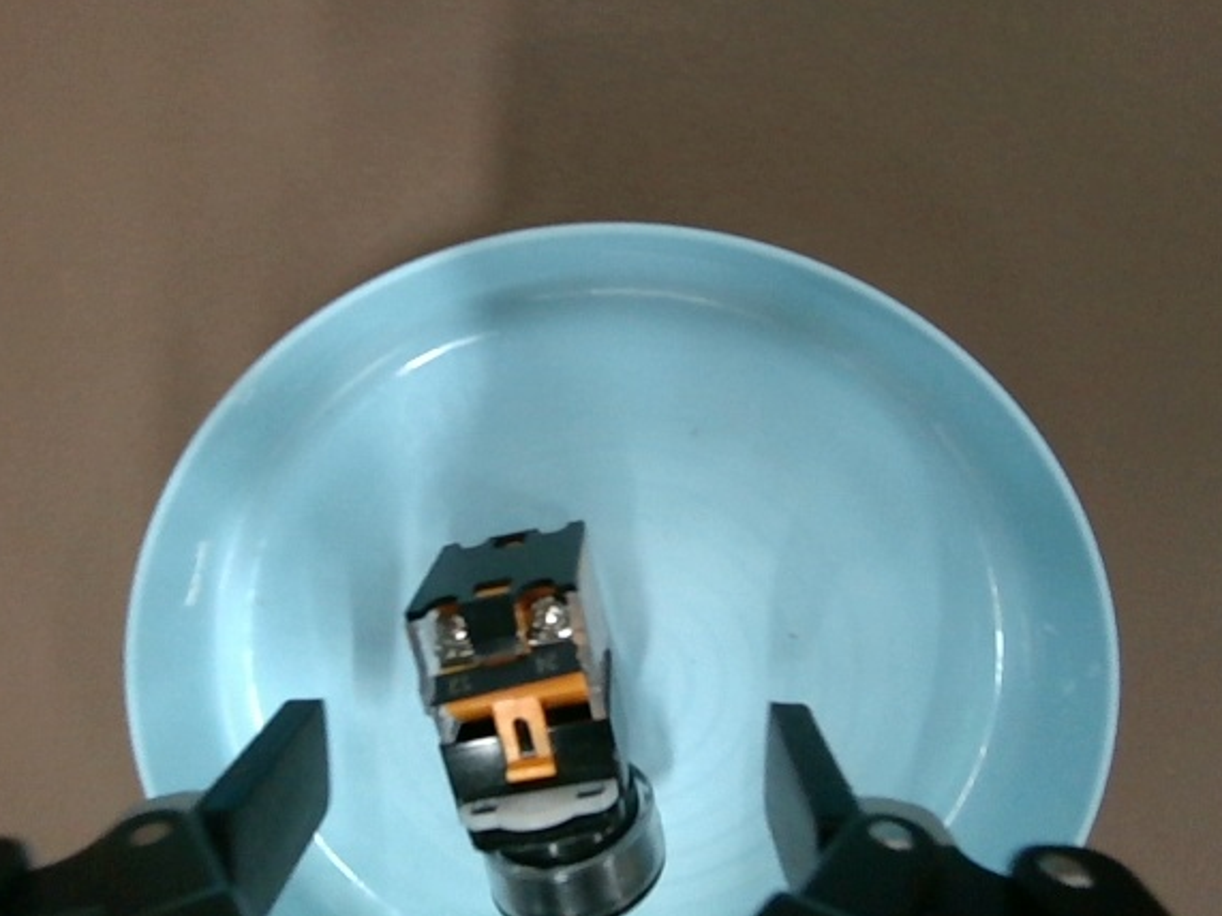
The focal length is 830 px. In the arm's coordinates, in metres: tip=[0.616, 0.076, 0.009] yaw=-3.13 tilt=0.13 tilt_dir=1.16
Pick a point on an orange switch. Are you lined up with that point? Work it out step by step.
Orange switch: at (527, 711)
Where the gripper would land: (547, 757)
Offset right in the picture ≈ 0.000 m
Offset up in the picture ≈ 0.023 m
Picture right, in the arm's axes = (cos(yaw), sin(yaw)) = (cos(-3.13), sin(-3.13)) = (-1.000, -0.012)
Picture up, in the arm's axes = (-sin(yaw), cos(yaw)) = (0.012, -1.000)
Move = offset right × picture right + offset up × picture up = 0.000 × (-1.000, -0.012) + 0.023 × (0.012, -1.000) = (0.000, -0.023) m
Target = tip + move = (0.616, 0.076) + (0.000, -0.023) = (0.616, 0.053) m
Length of the move = √(0.000² + (-0.023)²) = 0.023 m
Lined up (within 0.02 m)? 0.023 ≥ 0.02, so no
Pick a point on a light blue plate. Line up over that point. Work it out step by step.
Light blue plate: at (852, 478)
Where the gripper would land: (547, 757)
Offset right in the picture ≈ 0.060 m
Offset up in the picture ≈ 0.054 m
Picture right, in the arm's axes = (cos(yaw), sin(yaw)) = (cos(-3.13), sin(-3.13)) = (-1.000, -0.012)
Picture up, in the arm's axes = (-sin(yaw), cos(yaw)) = (0.012, -1.000)
Move = offset right × picture right + offset up × picture up = 0.060 × (-1.000, -0.012) + 0.054 × (0.012, -1.000) = (-0.059, -0.055) m
Target = tip + move = (0.616, 0.076) + (-0.059, -0.055) = (0.557, 0.021) m
Length of the move = √((-0.059)² + (-0.055)²) = 0.081 m
Lined up before the move (within 0.02 m)? 0.081 ≥ 0.02, so no
